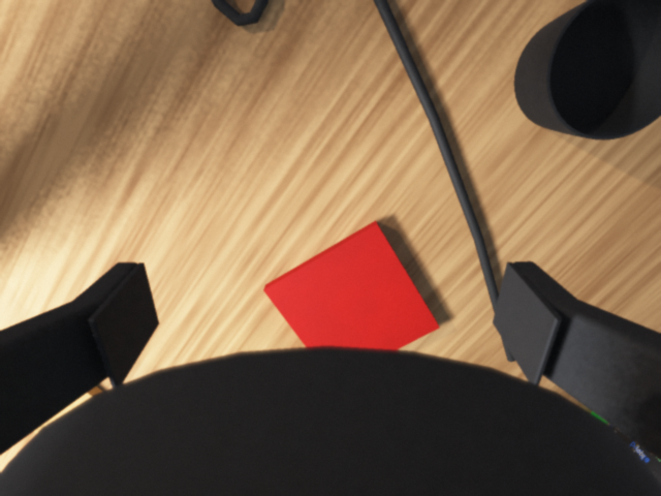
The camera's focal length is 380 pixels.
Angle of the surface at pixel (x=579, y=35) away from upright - 90°
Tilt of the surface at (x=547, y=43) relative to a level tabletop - 87°
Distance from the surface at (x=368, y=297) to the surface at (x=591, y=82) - 6.8 in
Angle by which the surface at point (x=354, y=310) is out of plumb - 90°
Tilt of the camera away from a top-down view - 20°
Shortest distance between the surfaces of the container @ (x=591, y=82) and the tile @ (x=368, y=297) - 4.1 in
